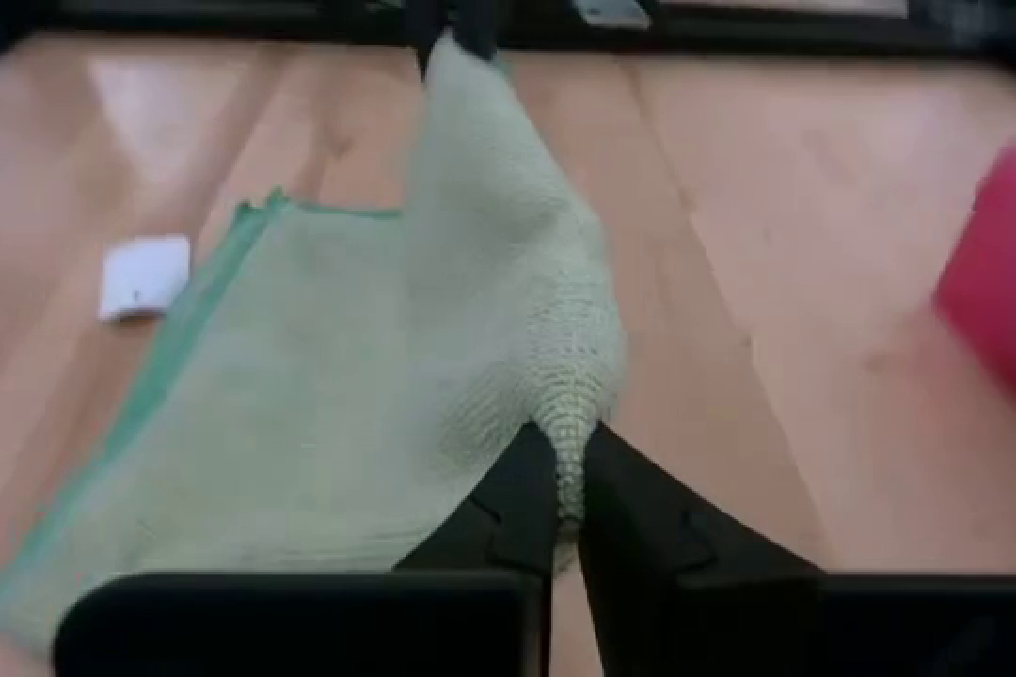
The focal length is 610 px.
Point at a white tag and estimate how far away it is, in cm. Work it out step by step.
Location: (147, 264)
Edges: (104, 278), (187, 278)
Span in the image = 187 - 104 = 83 px
Real span ≈ 3.4 cm
Distance = focal length · real span / span in the image = 610 · 3.4 / 83 = 25.0 cm
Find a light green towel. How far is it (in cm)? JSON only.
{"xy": [377, 335], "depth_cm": 23.0}
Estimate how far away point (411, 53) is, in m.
0.437
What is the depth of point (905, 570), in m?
0.189
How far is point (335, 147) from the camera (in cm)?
33.9
